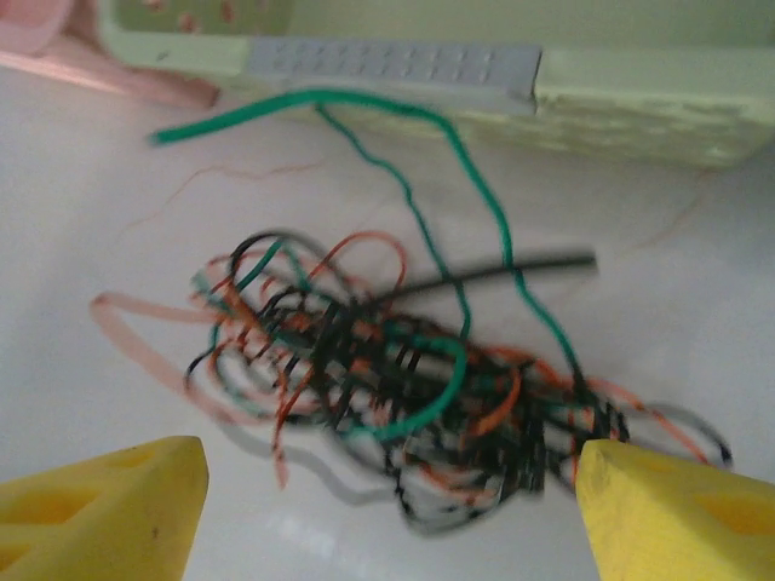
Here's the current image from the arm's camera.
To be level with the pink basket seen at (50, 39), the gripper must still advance 4.5 in.
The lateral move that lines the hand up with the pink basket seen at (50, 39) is 4.7 in left.
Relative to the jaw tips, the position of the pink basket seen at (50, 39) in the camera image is higher.
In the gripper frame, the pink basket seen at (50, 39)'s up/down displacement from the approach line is 3.0 in up.
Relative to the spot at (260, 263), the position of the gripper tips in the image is lower.
